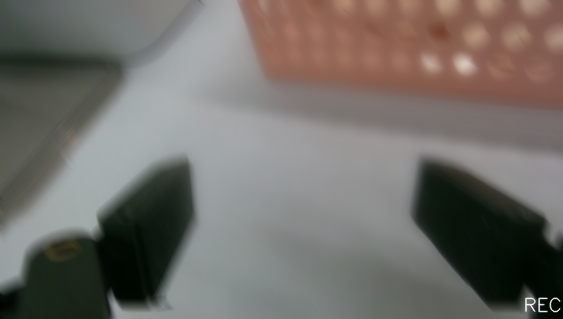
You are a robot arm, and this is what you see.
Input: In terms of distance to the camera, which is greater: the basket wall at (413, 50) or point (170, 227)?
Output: The basket wall at (413, 50).
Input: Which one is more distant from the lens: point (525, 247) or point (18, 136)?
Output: Point (18, 136).
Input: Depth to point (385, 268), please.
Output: About 11.4 centimetres.
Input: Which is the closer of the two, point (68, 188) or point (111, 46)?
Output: Point (68, 188).
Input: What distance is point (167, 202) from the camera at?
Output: About 7.8 centimetres.
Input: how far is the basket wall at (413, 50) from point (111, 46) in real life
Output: About 22.5 centimetres.
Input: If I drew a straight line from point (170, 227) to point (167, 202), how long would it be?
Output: About 0.7 centimetres.
